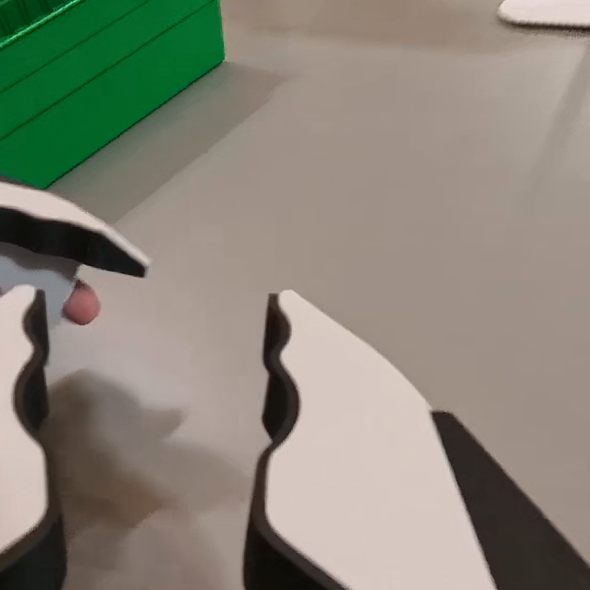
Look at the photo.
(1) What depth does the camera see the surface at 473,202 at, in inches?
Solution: Looks like 13 inches.
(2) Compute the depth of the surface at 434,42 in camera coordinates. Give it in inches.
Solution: 18 inches, roughly.
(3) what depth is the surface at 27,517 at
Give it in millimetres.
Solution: Depth: 66 millimetres.
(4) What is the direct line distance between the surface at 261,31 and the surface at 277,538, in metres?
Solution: It comes to 0.54 metres.
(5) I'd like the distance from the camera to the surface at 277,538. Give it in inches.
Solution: Close to 3 inches.
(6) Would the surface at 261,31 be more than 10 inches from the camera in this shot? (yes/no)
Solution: yes
